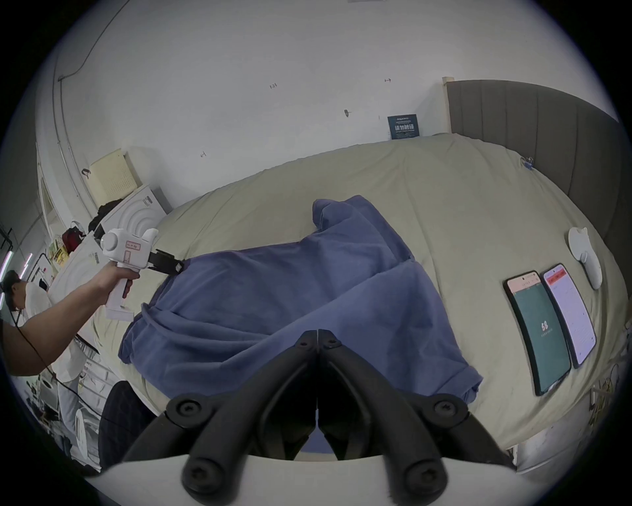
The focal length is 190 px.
I want to know how far pixel x=342, y=119 is from the camera. -> About 85.1 cm.
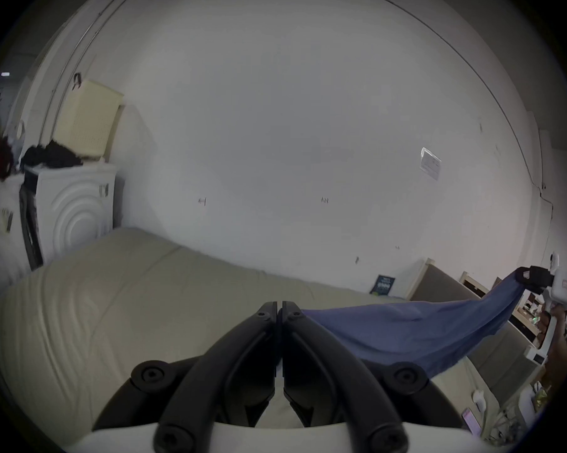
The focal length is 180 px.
I want to know how far pixel x=374, y=232 is from the camera. -> About 100.7 cm.
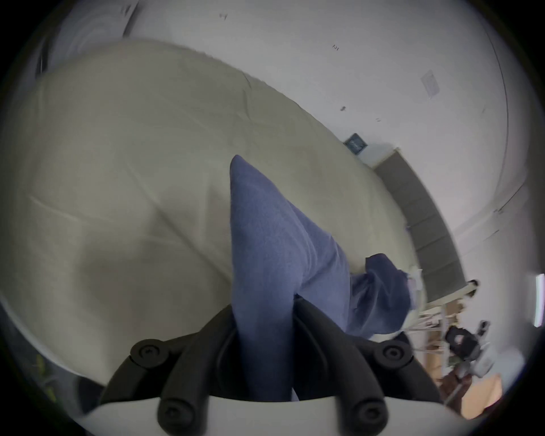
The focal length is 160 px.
I want to know how far pixel x=181, y=155 is from the camera. -> About 16.6 cm.
